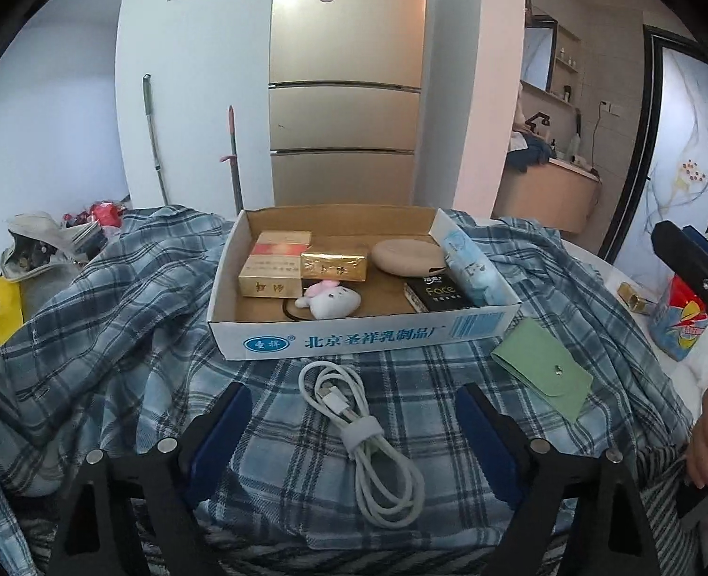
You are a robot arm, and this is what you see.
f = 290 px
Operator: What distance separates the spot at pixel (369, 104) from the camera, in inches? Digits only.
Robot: 33.5
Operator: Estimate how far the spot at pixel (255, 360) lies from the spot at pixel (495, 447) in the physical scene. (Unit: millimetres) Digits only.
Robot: 174
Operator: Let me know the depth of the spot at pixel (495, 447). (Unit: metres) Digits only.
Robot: 0.070
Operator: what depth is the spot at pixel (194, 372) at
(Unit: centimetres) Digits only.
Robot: 17.6
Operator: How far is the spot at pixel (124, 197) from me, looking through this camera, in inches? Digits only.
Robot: 98.1
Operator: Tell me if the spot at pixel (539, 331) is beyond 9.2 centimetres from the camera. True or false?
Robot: true
